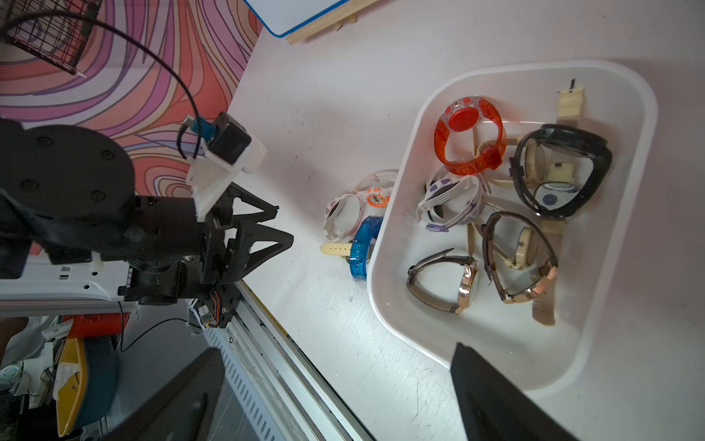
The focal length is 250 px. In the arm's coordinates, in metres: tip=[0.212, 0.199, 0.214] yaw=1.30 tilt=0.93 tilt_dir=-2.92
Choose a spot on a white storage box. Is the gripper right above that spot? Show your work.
White storage box: at (537, 354)
Where the gripper would land: (444, 328)
Offset right in the image ~ 0.073 m
Offset up in the image ~ -0.015 m
Image right, in the arm's axes = (cos(yaw), sin(yaw)) = (cos(1.30), sin(1.30)) = (0.267, 0.964)
Image up, in the arm's axes = (-sin(yaw), cos(yaw)) = (-0.964, 0.267)
Move = offset right * image right + offset up * image up = 0.073 * (0.267, 0.964) + (-0.015) * (-0.964, 0.267) = (0.034, 0.066) m
Target = tip + move = (0.212, 0.199) + (0.034, 0.066) = (0.246, 0.265) m
Length of the move = sqrt(0.034**2 + 0.066**2) = 0.074 m
Lined up (within 0.02 m)? 0.074 >= 0.02, so no
